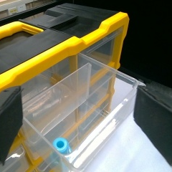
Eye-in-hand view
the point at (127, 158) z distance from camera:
16.2 inches
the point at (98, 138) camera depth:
5.1 inches
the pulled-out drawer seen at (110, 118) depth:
5.5 inches
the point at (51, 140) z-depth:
11.4 inches
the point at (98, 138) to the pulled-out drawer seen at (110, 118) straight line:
0.8 inches
